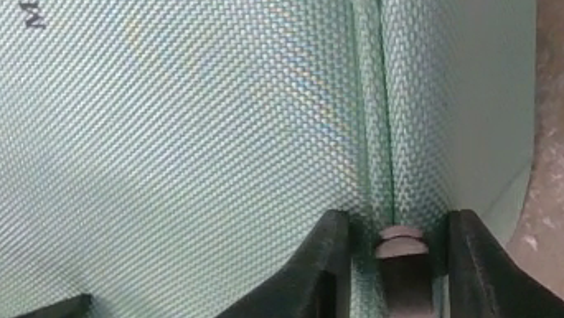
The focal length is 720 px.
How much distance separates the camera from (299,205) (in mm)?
149

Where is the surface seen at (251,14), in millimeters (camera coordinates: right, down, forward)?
(-5, -27, 137)

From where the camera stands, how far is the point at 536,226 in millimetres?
213

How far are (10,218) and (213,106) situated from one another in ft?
0.27

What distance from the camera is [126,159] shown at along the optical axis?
174 millimetres

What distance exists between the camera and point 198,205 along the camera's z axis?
0.17 meters

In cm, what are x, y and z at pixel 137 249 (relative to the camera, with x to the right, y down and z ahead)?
(-3.5, 2.2, 18.7)

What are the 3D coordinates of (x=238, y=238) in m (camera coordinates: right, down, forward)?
(-0.009, 0.018, 0.164)

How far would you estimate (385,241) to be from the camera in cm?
14.0

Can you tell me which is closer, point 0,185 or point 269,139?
point 269,139

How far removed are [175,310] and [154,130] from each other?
5.0 cm

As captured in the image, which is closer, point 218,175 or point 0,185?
point 218,175

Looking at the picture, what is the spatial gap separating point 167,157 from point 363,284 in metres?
0.05

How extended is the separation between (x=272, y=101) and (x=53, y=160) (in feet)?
0.23

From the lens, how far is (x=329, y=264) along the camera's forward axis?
0.363 feet

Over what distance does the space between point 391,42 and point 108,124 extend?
7.5cm

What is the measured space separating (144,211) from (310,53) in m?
0.07

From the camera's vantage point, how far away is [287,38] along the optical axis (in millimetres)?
135

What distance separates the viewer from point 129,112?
0.17 meters

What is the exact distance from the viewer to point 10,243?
211 mm
